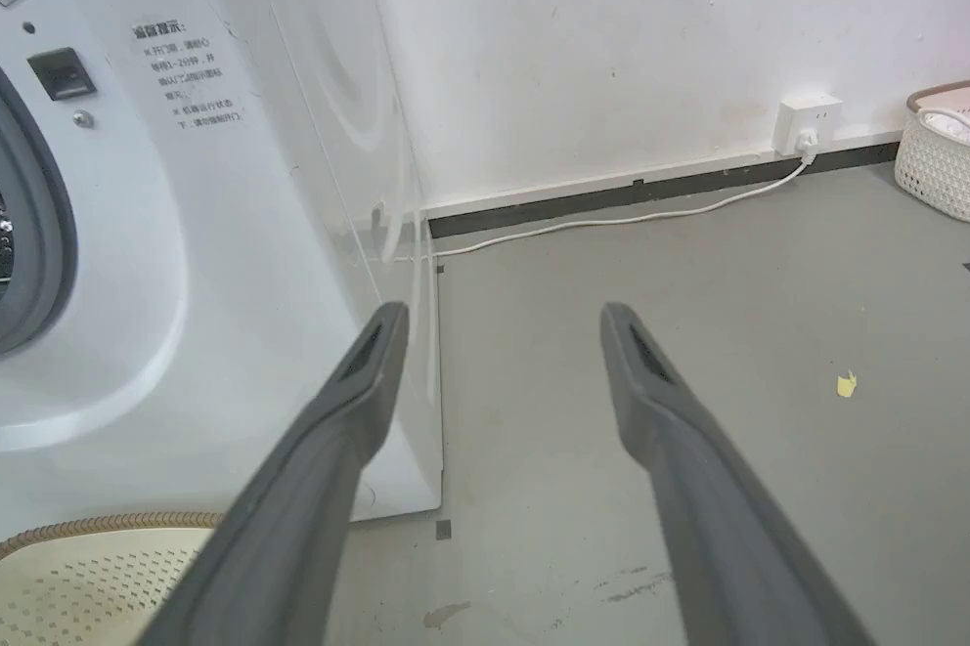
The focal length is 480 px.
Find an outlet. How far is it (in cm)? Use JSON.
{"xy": [806, 111], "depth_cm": 80.7}
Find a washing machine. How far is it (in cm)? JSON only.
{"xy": [150, 234], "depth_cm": 28.0}
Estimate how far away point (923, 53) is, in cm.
78.4
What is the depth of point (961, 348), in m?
0.590
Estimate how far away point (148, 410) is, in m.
0.351
